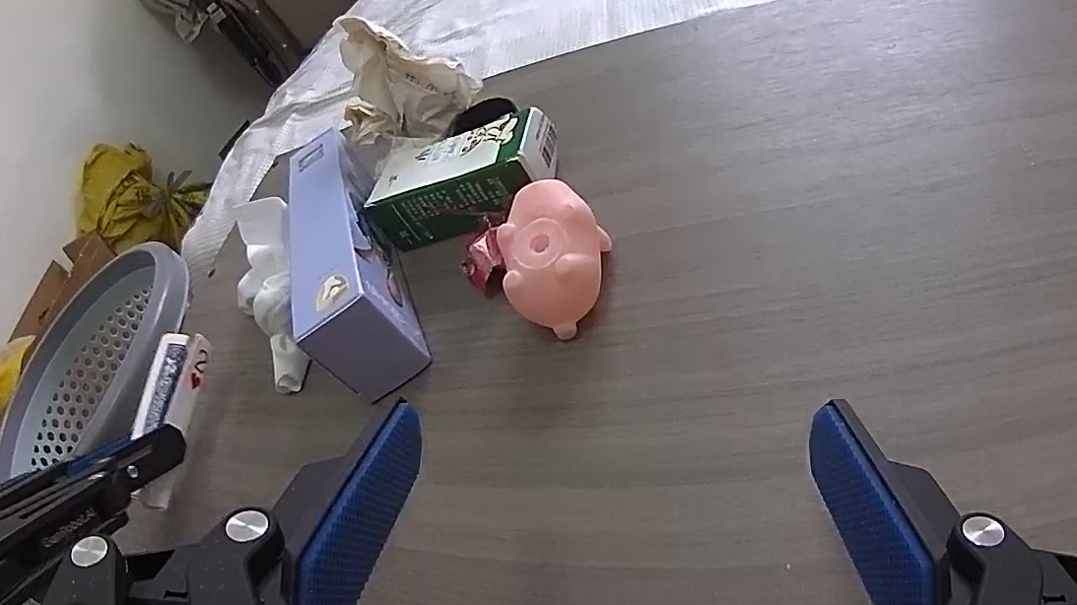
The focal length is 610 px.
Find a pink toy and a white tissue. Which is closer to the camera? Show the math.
Pink toy: at (553, 242), depth ≈ 19.1 cm
White tissue: at (262, 221), depth ≈ 26.3 cm
Comparison: 19.1 < 26.3
Closer to the camera: pink toy
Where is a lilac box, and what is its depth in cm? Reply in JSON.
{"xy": [356, 323], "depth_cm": 18.9}
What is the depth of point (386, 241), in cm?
26.0
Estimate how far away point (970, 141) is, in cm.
18.8
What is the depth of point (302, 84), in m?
0.796
